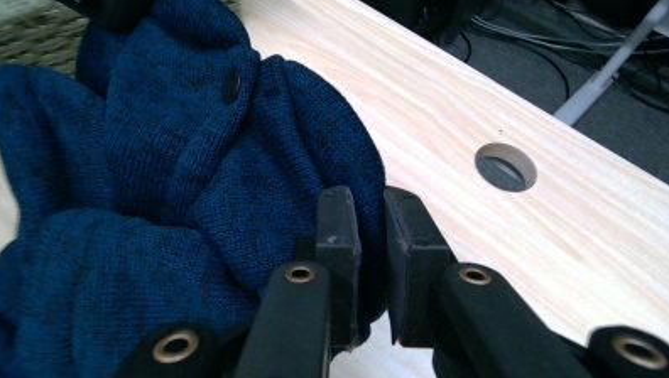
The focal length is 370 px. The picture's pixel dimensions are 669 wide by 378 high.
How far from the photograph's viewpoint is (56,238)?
0.094 metres

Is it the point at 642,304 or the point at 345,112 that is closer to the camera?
the point at 345,112

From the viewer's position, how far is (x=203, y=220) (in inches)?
3.79

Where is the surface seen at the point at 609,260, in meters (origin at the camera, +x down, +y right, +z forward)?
(0.051, 0.193, 0.259)

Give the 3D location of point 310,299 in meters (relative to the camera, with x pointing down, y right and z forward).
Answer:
(0.018, -0.004, 0.061)

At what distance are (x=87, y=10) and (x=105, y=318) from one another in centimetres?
11.2

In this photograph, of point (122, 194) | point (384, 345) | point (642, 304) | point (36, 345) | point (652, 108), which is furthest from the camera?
point (652, 108)

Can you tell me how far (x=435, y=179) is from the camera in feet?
0.945

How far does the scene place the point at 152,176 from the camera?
11.0 centimetres

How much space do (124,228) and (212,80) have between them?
5.5 centimetres

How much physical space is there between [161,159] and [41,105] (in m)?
0.052

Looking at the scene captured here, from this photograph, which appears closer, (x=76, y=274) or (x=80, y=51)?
(x=76, y=274)

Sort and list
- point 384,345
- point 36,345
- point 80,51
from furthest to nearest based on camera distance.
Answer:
point 384,345 > point 80,51 > point 36,345

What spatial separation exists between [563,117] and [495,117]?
121.5 centimetres

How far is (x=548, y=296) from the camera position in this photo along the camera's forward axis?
24.1 centimetres

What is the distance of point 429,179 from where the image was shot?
0.288 m

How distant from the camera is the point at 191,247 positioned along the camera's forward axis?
9.4cm

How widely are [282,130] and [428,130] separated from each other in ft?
0.773

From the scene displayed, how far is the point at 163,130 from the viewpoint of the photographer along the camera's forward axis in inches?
4.31

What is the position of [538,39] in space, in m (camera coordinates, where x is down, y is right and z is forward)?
(-0.658, 0.895, 1.619)

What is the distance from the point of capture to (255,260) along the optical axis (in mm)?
92

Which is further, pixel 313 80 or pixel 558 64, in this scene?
pixel 558 64

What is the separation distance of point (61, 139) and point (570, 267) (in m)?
0.296
